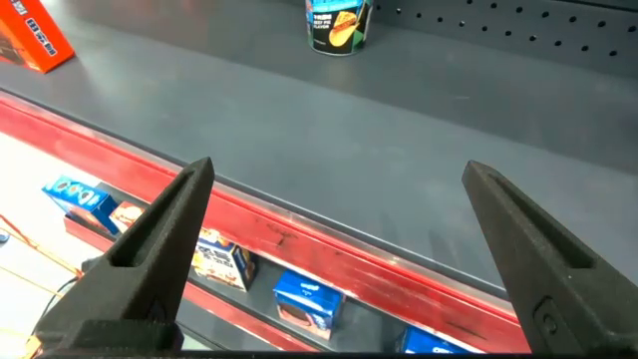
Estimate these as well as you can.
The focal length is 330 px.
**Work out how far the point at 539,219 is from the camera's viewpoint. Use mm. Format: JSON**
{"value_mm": 91}

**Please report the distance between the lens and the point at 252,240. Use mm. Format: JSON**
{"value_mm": 249}

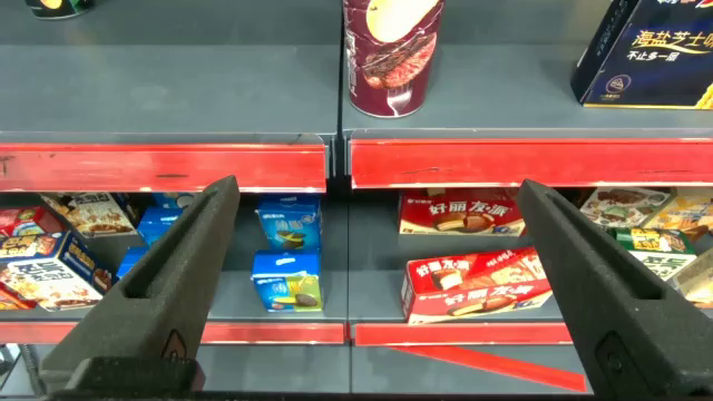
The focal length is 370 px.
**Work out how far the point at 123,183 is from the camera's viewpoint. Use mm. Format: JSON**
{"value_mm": 274}

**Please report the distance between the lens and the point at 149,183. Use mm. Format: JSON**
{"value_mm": 276}

